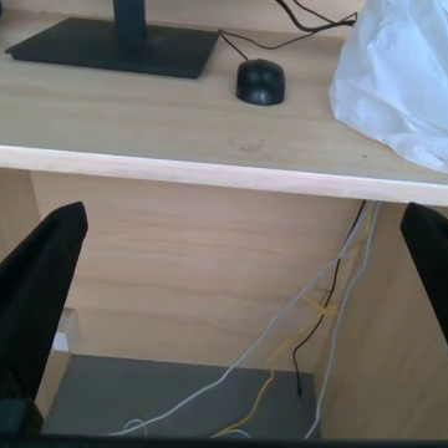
<question>I need the width of the mouse. Tell me briefly.</question>
<answer>I'd put it at 47mm.</answer>
<question>Range to the mouse? Tell me briefly.</question>
<answer>Estimated at 397mm.</answer>
